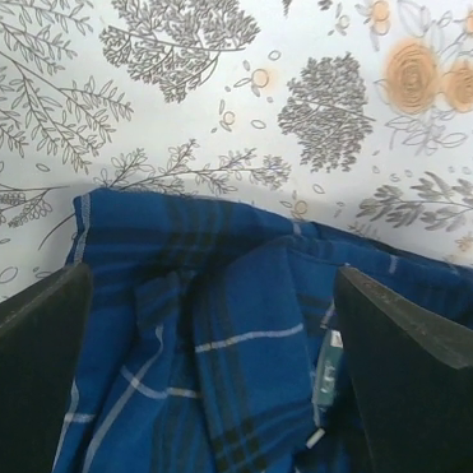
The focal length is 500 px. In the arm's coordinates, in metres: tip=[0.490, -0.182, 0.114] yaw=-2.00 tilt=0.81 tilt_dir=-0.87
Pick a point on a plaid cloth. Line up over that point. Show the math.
Plaid cloth: pixel (190, 418)
Going straight down, the gripper lands at: (147, 238)
Gap right in the image: about 0.018 m
Gap up in the image: about -0.084 m
Image right, in the arm's axes = (cos(yaw), sin(yaw)) = (cos(-2.00), sin(-2.00)) = (-0.416, -0.909)
Image up, in the arm's axes = (-sin(yaw), cos(yaw)) = (0.909, -0.416)
Move = gap right * image right + gap up * image up = 0.018 * (-0.416, -0.909) + (-0.084) * (0.909, -0.416) = (-0.084, 0.019) m
Target = tip + move = (0.490, -0.182) + (-0.084, 0.019) = (0.406, -0.163) m
Length of the move = sqrt((-0.084)^2 + 0.019^2) = 0.086 m
Lined up before the move (within 0.02 m)? 0.086 >= 0.02, so no
